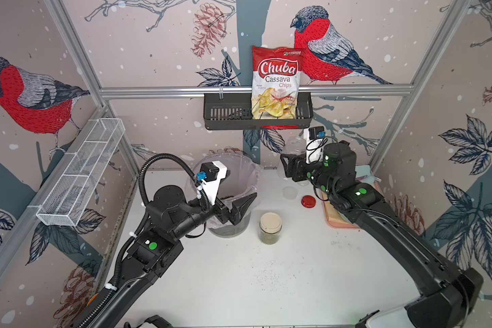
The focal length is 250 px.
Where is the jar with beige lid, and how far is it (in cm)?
(271, 223), 90.8 cm
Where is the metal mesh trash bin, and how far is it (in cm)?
(236, 230), 96.5 cm
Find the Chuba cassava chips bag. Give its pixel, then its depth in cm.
(276, 71), 85.9 cm
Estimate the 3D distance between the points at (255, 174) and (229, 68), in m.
0.420
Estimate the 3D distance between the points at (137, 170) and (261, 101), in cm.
73.5
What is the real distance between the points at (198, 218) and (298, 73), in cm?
65.4
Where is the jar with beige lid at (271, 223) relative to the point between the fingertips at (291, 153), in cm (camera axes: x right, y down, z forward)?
-4.1, 23.2, 16.4
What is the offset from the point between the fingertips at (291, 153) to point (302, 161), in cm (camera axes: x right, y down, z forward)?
1.0, 3.5, -10.1
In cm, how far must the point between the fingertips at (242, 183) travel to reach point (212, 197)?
10.8
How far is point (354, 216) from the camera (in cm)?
53.0
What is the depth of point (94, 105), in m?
0.964
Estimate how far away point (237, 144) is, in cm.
119.0
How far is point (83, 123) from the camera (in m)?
0.893
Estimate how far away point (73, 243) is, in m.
0.829
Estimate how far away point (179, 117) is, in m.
1.082
